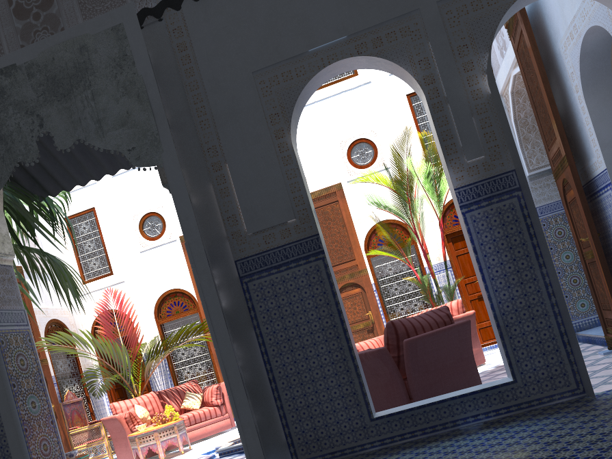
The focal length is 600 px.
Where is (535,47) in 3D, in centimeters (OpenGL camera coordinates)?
(151, 118, -418)

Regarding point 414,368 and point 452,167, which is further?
point 414,368

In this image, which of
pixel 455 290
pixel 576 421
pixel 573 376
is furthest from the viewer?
pixel 455 290

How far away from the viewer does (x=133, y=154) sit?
2935mm

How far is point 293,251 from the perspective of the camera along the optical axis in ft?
9.94

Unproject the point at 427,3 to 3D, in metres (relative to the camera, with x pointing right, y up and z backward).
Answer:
(0.58, 1.07, -3.08)

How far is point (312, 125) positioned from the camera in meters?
7.95

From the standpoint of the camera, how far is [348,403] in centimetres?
287

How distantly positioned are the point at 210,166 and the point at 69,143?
27.1 inches

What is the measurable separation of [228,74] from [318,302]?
1.26m

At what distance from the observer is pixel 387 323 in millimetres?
3540

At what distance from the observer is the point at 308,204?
3.05 metres

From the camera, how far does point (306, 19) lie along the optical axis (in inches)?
125

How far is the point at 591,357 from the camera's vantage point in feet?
14.3

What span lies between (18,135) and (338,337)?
187 centimetres

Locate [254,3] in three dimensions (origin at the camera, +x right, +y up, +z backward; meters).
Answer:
(-0.26, 1.13, -3.24)

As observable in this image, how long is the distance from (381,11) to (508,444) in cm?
212

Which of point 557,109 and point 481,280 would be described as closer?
point 481,280

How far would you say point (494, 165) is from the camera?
2924 mm

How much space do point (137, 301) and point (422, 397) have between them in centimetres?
550

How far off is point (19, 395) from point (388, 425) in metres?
1.86

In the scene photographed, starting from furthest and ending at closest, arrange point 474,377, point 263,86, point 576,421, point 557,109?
point 557,109, point 474,377, point 263,86, point 576,421

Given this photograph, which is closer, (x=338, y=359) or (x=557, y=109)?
(x=338, y=359)
